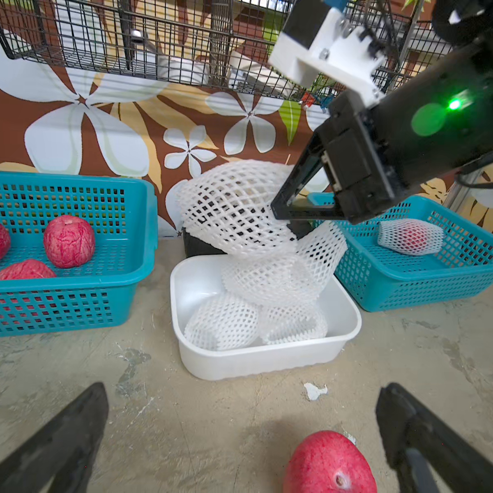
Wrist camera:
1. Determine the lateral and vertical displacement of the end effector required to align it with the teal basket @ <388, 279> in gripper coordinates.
Right: 21.1 cm, down: 14.1 cm.
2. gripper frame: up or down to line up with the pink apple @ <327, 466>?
Down.
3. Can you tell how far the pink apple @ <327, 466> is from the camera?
22.0 cm.
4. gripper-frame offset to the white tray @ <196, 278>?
Left: 7.3 cm, down: 14.2 cm, forward: 28.4 cm.
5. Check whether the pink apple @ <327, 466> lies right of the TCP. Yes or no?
Yes.
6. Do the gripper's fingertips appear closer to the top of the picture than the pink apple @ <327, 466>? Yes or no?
Yes.
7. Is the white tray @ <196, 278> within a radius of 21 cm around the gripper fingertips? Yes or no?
No.
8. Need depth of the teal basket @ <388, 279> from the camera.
40.8 cm.
